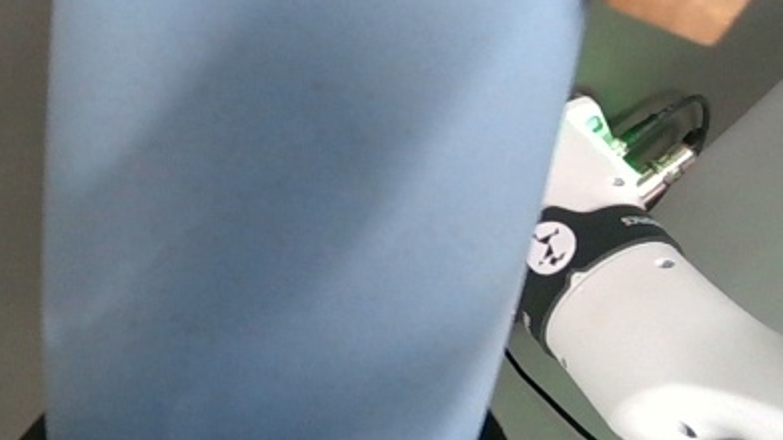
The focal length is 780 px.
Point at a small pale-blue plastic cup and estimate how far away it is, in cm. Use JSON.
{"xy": [295, 261], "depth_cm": 8.9}
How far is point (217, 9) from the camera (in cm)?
8.0
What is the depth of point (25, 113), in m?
0.452
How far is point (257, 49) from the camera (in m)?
0.081
